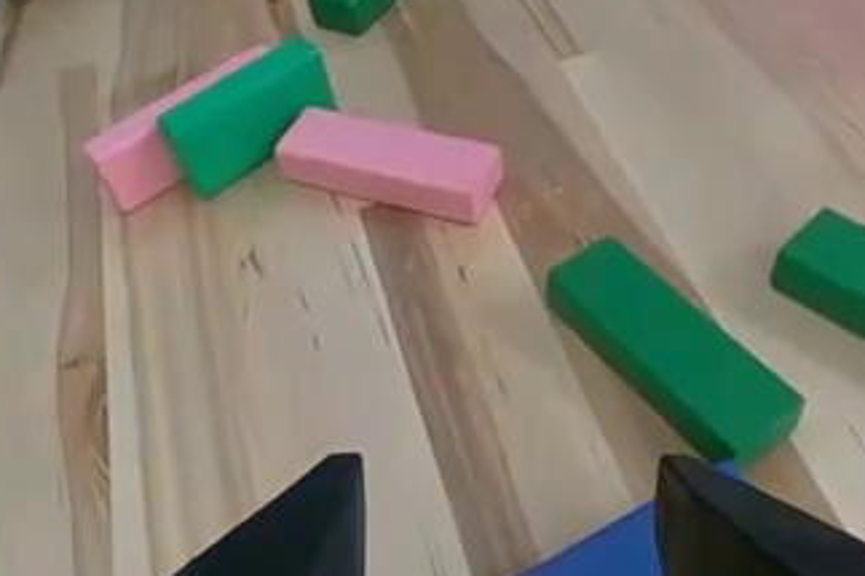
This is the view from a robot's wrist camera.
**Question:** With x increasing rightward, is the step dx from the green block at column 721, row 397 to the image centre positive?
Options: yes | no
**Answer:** no

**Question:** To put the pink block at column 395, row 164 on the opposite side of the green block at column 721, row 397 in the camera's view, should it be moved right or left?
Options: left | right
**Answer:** right

